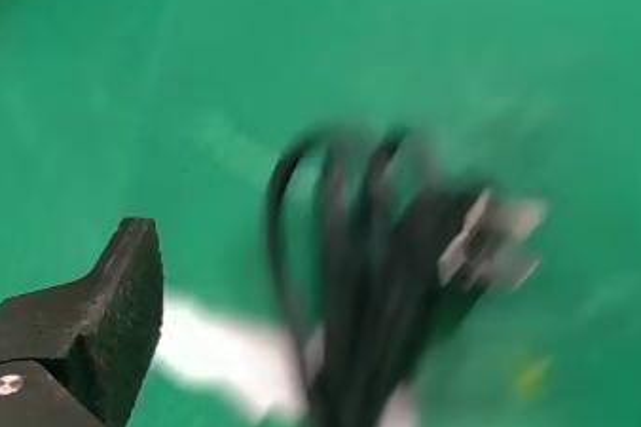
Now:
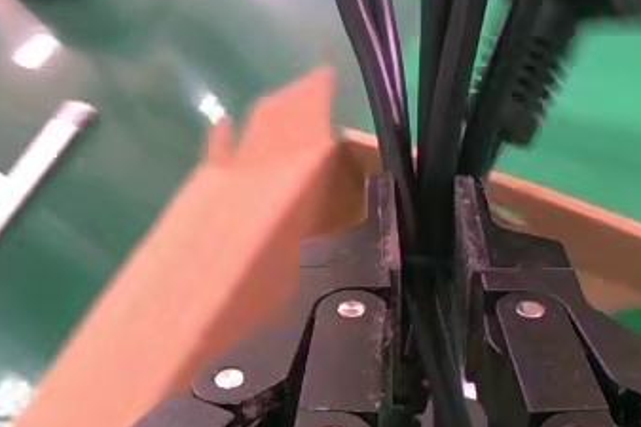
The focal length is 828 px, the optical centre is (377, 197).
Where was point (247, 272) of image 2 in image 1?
out of view
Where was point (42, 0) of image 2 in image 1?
out of view
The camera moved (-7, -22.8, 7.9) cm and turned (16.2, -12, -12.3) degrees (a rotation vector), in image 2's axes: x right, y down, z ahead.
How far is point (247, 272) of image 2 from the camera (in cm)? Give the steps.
Same point in image 1: out of view, so can't triangulate
Depth by eye: about 39.0 cm
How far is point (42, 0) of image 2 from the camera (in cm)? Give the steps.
Same point in image 1: out of view, so can't triangulate
Depth by eye: about 207.2 cm
